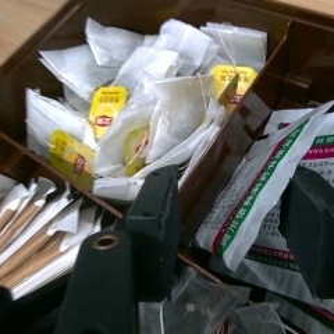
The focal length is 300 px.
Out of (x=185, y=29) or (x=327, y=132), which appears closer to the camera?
(x=327, y=132)

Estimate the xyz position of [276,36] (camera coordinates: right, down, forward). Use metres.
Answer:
(0.058, -0.070, 0.155)

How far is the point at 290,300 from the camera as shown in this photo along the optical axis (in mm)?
122

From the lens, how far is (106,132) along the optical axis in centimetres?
14.5

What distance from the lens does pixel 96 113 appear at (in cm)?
17.3

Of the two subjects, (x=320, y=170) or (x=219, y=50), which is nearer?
(x=320, y=170)

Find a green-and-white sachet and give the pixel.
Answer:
[262, 185]

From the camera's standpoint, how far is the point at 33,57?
18.4 centimetres

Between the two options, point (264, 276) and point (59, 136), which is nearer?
point (264, 276)

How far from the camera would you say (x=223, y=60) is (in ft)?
0.562

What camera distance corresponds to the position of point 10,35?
0.298m

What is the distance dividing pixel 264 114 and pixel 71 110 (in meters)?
0.115

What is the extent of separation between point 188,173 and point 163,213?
55 mm

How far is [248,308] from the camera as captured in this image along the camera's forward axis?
9.3 cm

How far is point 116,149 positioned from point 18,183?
0.080m

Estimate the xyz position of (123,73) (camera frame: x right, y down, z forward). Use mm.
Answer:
(-24, -53, 175)

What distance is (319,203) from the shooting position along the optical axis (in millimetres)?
70

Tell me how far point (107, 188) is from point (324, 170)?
0.095 meters
